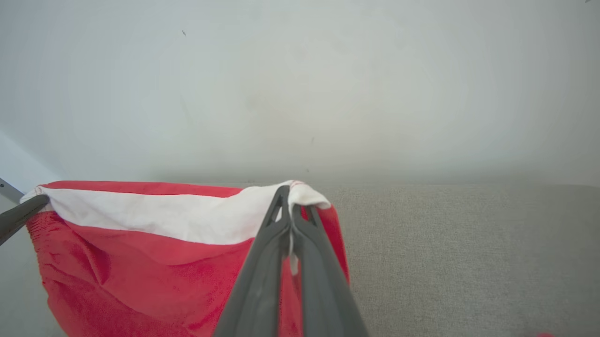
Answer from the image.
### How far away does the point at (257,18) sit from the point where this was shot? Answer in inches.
That's 13.9 inches.

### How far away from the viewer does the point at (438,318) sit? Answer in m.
Depth: 0.221 metres.

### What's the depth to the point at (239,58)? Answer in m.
Roughly 0.405 metres.

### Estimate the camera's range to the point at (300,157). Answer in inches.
Somewhere near 21.1 inches.

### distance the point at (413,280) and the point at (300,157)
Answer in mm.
They're about 354 millimetres apart.

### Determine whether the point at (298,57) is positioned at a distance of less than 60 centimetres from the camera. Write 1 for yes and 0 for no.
1

